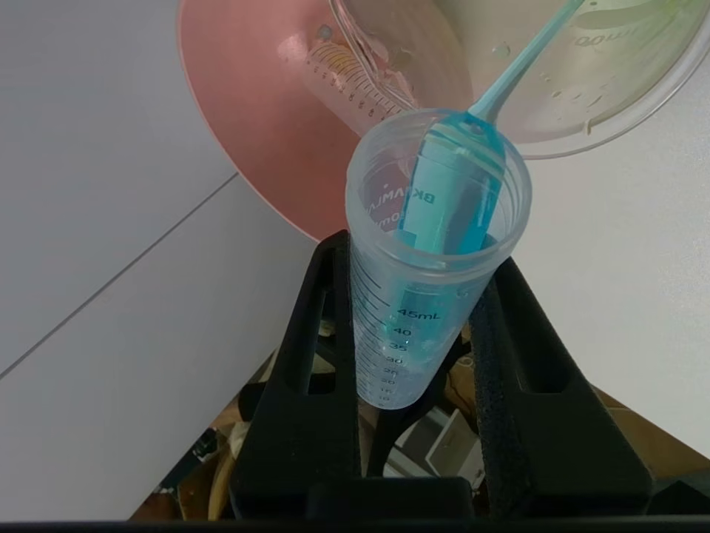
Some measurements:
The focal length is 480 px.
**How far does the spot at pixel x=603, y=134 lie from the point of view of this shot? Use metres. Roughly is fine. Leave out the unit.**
0.21

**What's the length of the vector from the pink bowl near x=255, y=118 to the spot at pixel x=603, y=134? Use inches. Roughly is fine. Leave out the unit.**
7

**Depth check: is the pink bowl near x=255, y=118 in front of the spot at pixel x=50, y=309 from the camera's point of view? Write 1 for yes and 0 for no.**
1

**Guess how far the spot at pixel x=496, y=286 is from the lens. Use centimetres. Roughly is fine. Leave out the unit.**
10

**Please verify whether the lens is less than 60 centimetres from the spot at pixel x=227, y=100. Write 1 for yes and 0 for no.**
1

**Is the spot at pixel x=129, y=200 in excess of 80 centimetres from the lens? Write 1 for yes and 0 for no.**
0

